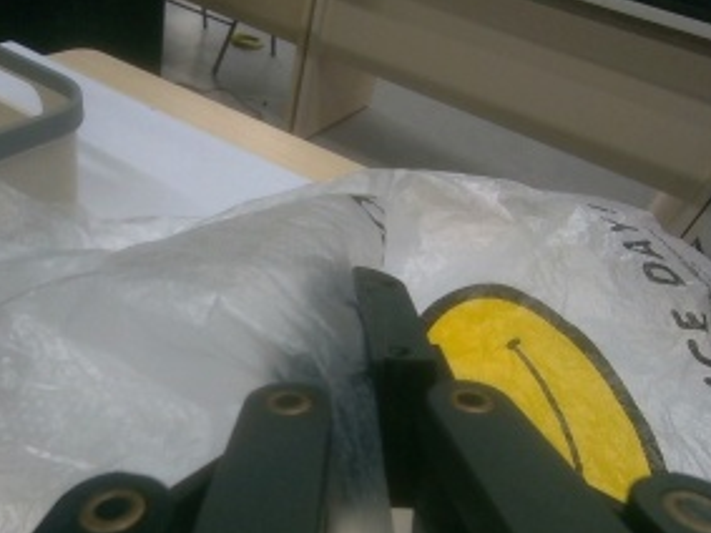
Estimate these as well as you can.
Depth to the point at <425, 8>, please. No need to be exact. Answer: 147 cm
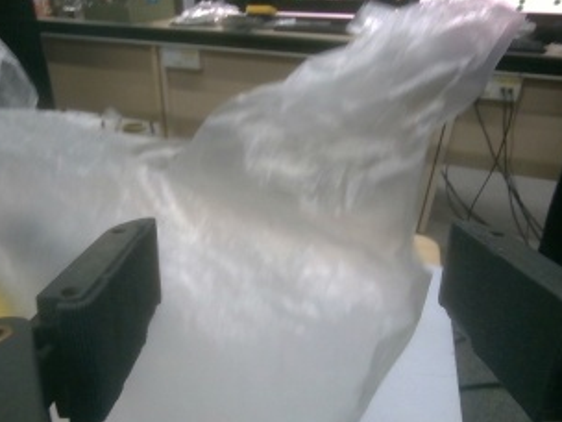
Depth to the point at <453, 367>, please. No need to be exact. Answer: 34 cm
